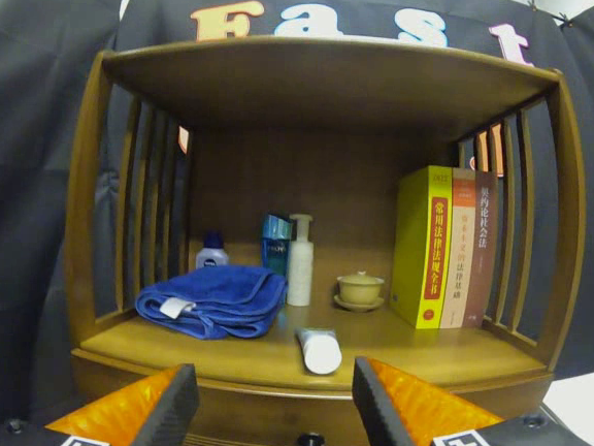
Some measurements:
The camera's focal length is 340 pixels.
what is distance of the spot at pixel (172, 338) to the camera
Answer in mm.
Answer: 384 millimetres
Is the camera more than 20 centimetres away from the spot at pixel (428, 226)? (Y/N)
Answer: Y
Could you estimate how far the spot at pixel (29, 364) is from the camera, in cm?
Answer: 56.8 centimetres
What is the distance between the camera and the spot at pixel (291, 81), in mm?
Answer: 416 millimetres
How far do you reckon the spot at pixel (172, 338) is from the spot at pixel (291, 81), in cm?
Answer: 41.4 centimetres
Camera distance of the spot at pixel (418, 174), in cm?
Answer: 53.6 centimetres
